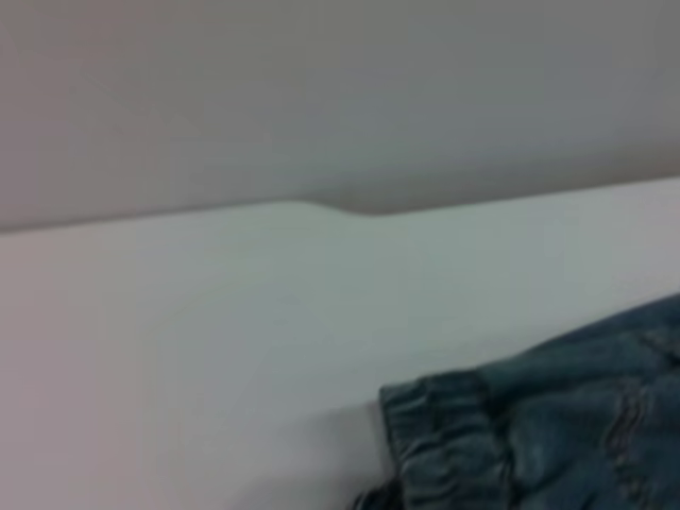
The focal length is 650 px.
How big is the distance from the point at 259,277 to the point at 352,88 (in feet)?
0.361

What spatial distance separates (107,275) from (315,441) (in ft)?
0.467

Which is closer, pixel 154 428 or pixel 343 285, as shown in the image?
pixel 154 428

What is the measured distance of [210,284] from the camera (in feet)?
1.106

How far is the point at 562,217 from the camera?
1.263ft

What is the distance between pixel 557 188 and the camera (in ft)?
1.422

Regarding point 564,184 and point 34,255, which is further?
point 564,184

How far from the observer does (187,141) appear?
0.338 meters

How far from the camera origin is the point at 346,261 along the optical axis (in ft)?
1.154

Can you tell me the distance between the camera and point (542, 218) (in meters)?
0.383

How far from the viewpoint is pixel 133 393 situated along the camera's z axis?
0.292 metres

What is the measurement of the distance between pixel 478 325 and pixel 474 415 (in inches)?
2.50

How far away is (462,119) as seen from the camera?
371 millimetres

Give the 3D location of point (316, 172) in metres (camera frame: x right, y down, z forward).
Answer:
(-0.009, -0.050, 0.374)

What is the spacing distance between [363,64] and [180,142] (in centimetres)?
10.3

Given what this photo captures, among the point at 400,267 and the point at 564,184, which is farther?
the point at 564,184

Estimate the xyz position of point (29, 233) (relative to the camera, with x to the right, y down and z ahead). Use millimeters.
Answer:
(-164, -14, 355)

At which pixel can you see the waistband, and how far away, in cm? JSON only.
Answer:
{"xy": [457, 446], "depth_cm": 26.5}
